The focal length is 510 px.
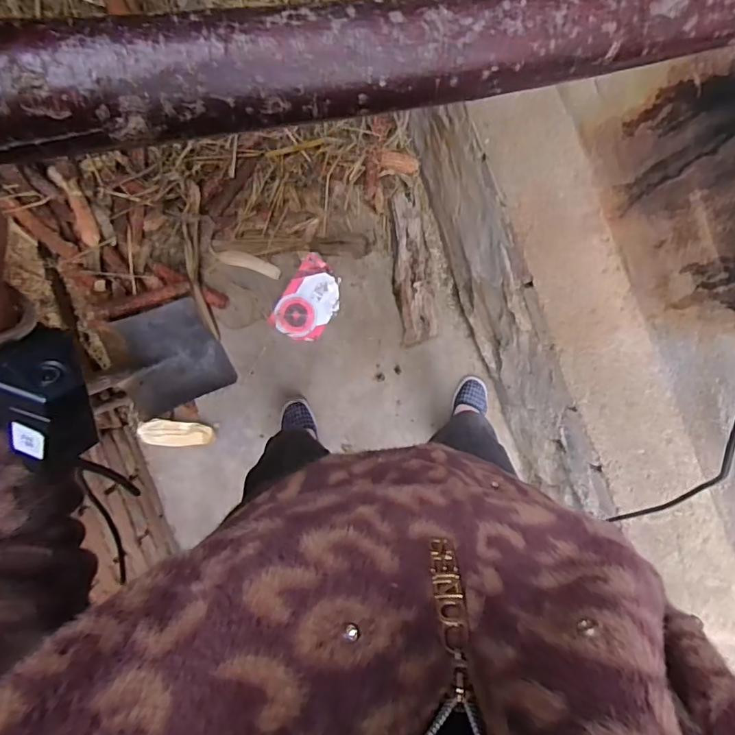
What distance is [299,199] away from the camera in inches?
45.59

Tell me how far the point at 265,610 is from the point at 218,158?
105.8 cm

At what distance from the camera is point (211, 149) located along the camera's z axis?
3.455 feet

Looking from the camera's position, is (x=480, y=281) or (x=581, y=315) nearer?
(x=581, y=315)

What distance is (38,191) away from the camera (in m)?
1.003

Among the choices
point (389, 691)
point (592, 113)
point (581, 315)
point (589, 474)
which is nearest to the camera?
point (389, 691)

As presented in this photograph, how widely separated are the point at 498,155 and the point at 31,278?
0.922 m

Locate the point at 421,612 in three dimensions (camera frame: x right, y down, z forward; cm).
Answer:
(2.4, 11.0, 22.7)

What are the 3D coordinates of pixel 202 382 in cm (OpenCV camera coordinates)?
(-37.5, 3.4, 115.3)

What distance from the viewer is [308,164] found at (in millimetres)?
1122

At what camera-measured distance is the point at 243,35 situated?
0.421 ft

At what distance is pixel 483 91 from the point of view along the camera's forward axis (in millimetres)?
156

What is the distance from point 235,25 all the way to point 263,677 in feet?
0.669

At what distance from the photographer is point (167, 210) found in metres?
1.099

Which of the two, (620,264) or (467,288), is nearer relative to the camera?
(620,264)

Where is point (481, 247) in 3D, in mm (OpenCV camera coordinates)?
(228, -239, 1015)

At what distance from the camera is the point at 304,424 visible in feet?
3.976

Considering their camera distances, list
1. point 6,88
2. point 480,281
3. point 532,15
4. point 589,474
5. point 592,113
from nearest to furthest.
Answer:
point 6,88 → point 532,15 → point 592,113 → point 589,474 → point 480,281

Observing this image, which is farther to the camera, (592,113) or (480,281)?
(480,281)

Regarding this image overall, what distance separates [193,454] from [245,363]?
9.89 inches

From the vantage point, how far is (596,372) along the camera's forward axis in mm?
857

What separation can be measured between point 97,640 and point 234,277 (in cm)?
105.9

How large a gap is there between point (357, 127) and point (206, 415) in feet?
2.423
